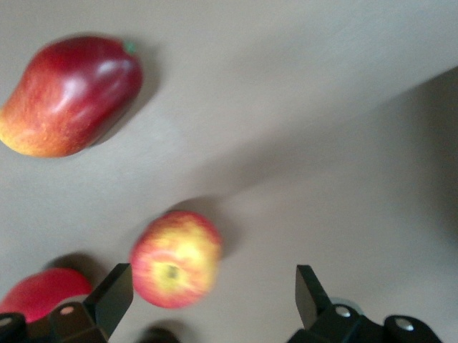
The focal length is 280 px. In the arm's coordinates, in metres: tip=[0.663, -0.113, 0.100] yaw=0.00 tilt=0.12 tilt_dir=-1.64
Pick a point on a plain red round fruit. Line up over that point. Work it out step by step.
Plain red round fruit: pixel (43, 293)
Going straight down, the gripper lands at: (221, 218)
Offset right in the picture ~ -0.146 m
Offset up in the picture ~ -0.045 m
Picture right, in the arm's axes = (cos(yaw), sin(yaw)) = (cos(0.00), sin(0.00)) = (1.000, 0.000)
Picture up, in the arm's axes = (-sin(yaw), cos(yaw)) = (0.000, 1.000)
Move = offset right * picture right + offset up * picture up = -0.146 * (1.000, 0.000) + (-0.045) * (0.000, 1.000) = (-0.146, -0.045) m
Goal = tip + move = (0.663, -0.113) + (-0.146, -0.045) = (0.517, -0.158) m
Distance to move = sqrt((-0.146)**2 + (-0.045)**2) = 0.153 m
Already lined up (within 0.02 m)? 0.153 >= 0.02, so no
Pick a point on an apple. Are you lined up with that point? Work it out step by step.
Apple: pixel (175, 259)
Going straight down, the gripper lands at: (221, 218)
Offset right in the picture ~ -0.031 m
Offset up in the picture ~ -0.008 m
Picture right, in the arm's axes = (cos(yaw), sin(yaw)) = (cos(0.00), sin(0.00)) = (1.000, 0.000)
Picture up, in the arm's axes = (-sin(yaw), cos(yaw)) = (0.000, 1.000)
Move = offset right * picture right + offset up * picture up = -0.031 * (1.000, 0.000) + (-0.008) * (0.000, 1.000) = (-0.031, -0.008) m
Goal = tip + move = (0.663, -0.113) + (-0.031, -0.008) = (0.632, -0.121) m
Distance to move = sqrt((-0.031)**2 + (-0.008)**2) = 0.032 m
Lined up (within 0.02 m)? 0.032 >= 0.02, so no
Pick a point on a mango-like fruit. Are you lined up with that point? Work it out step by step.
Mango-like fruit: pixel (68, 96)
Going straight down, the gripper lands at: (221, 218)
Offset right in the picture ~ -0.098 m
Offset up in the picture ~ 0.110 m
Picture right, in the arm's axes = (cos(yaw), sin(yaw)) = (cos(0.00), sin(0.00)) = (1.000, 0.000)
Picture up, in the arm's axes = (-sin(yaw), cos(yaw)) = (0.000, 1.000)
Move = offset right * picture right + offset up * picture up = -0.098 * (1.000, 0.000) + 0.110 * (0.000, 1.000) = (-0.098, 0.110) m
Goal = tip + move = (0.663, -0.113) + (-0.098, 0.110) = (0.565, -0.003) m
Distance to move = sqrt((-0.098)**2 + 0.110**2) = 0.147 m
Lined up (within 0.02 m)? 0.147 >= 0.02, so no
